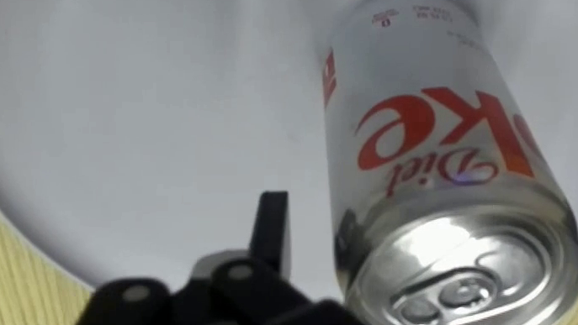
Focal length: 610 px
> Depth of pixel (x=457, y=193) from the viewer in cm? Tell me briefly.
Approximately 12.7 cm.
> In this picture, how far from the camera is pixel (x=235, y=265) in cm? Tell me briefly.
11.7 cm or so.
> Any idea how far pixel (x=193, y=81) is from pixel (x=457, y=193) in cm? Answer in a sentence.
It comes to 13.0 cm.
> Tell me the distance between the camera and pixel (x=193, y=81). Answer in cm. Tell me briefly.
22.9 cm from the camera.
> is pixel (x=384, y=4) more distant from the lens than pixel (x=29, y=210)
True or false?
False.
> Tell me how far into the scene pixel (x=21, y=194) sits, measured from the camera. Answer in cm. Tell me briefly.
Maybe 26.0 cm.
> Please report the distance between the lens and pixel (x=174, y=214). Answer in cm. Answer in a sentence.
Pixel (x=174, y=214) sits about 27.5 cm away.
